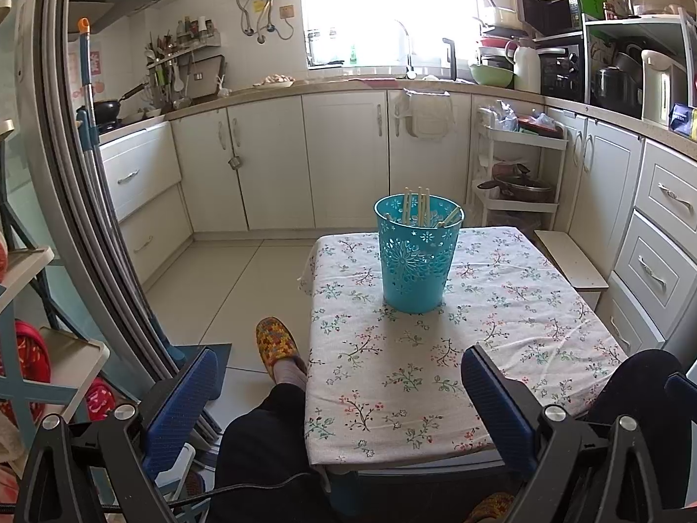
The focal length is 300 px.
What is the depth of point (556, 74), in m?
0.999
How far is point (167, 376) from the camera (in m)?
0.526
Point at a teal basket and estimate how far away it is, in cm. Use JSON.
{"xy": [417, 257], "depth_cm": 40.9}
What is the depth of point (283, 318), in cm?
110.3
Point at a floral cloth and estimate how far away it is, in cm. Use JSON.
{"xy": [387, 398], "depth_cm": 33.9}
